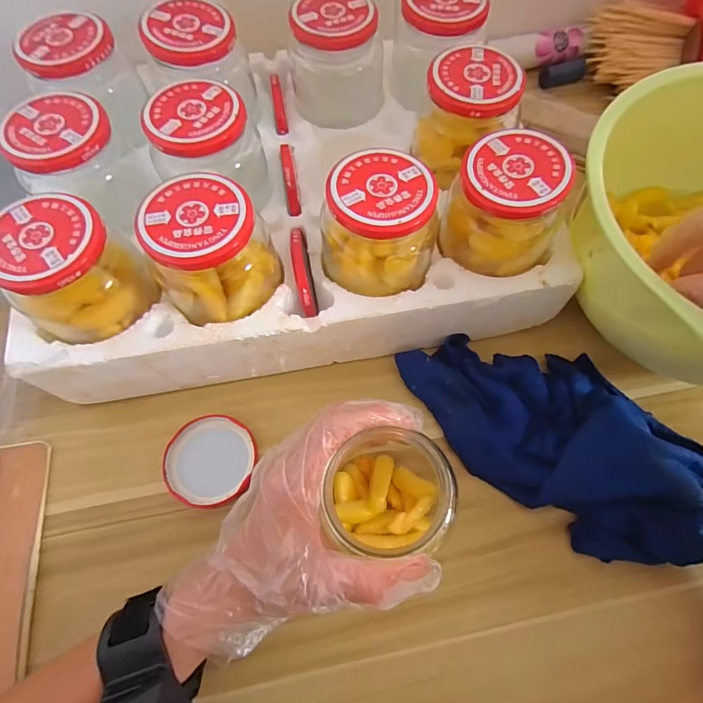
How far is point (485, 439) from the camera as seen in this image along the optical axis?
31.7 centimetres

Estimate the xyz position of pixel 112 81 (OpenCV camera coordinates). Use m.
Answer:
(-0.197, -0.223, 0.378)

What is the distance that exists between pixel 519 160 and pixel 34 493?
0.427 meters

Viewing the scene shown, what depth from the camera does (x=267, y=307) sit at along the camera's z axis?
309 millimetres

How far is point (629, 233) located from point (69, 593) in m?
0.538

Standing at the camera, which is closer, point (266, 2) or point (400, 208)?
point (400, 208)

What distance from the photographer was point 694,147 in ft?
1.210

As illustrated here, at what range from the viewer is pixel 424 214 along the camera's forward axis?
0.268 m

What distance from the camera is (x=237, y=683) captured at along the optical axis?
0.870 ft

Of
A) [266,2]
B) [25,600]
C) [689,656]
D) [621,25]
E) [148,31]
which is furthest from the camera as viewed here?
[621,25]

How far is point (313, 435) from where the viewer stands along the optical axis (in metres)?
0.221

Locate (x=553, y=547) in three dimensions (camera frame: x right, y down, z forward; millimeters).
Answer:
(151, 147, 292)

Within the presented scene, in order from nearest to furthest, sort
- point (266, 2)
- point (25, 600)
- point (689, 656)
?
point (689, 656) < point (25, 600) < point (266, 2)

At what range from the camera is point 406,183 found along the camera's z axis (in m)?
0.275

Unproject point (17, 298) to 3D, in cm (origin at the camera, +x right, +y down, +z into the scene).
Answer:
(-21.0, -3.2, 27.9)

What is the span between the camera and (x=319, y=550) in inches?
8.43

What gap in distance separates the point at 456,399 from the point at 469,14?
311 millimetres

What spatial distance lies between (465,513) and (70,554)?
0.301 metres

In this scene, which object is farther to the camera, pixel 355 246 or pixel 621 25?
pixel 621 25

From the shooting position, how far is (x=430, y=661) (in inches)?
10.68

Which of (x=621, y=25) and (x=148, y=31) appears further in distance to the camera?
(x=621, y=25)

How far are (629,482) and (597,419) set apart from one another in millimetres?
50

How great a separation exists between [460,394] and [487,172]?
160 mm
